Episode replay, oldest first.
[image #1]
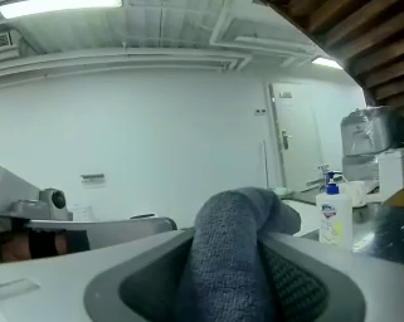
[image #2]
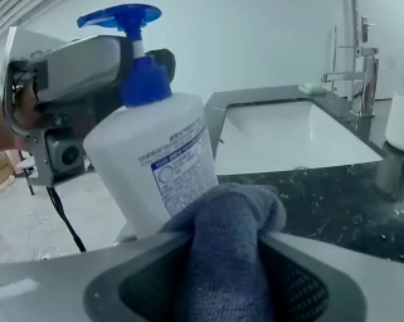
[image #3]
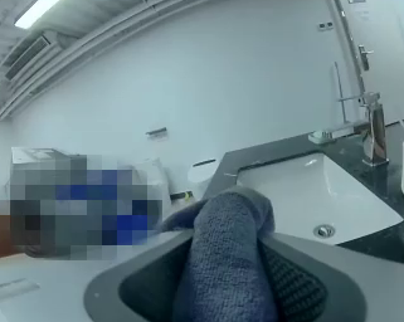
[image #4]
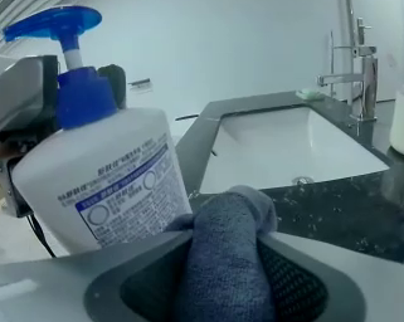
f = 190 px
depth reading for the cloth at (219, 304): 0.06 m
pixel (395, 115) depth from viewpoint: 0.20 m
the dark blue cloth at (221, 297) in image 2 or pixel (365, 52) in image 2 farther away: pixel (365, 52) in image 2
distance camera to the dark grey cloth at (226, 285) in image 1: 0.07 m
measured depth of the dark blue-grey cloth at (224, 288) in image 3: 0.07 m
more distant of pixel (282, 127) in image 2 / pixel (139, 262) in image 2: pixel (282, 127) in image 2
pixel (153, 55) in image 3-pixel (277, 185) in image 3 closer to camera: pixel (277, 185) in image 3
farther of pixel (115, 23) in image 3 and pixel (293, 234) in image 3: pixel (115, 23) in image 3
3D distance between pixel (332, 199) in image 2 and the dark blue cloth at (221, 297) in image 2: 0.20 m
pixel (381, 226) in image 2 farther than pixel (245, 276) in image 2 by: 0.07 m
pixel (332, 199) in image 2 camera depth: 0.20 m
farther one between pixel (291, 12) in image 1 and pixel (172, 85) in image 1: pixel (172, 85) in image 1
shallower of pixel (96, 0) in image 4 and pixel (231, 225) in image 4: pixel (231, 225) in image 4
